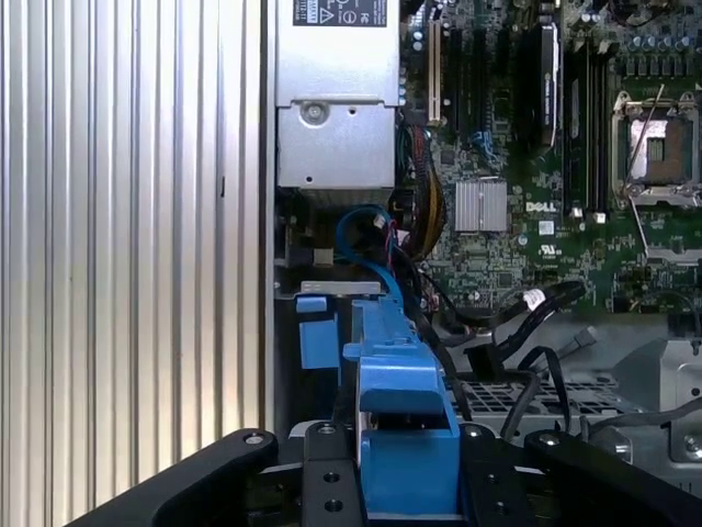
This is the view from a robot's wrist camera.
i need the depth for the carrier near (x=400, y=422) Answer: 10.4 centimetres
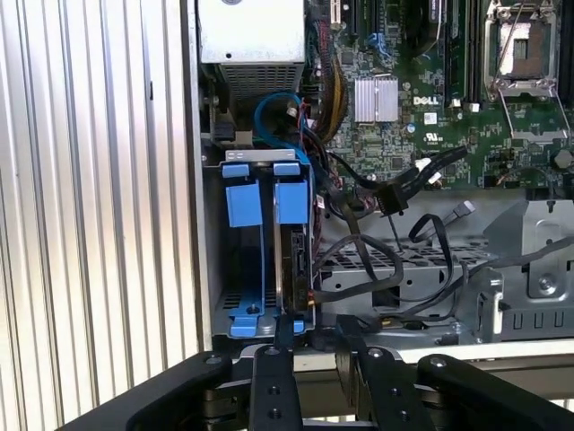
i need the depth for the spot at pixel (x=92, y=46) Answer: 35.5 centimetres
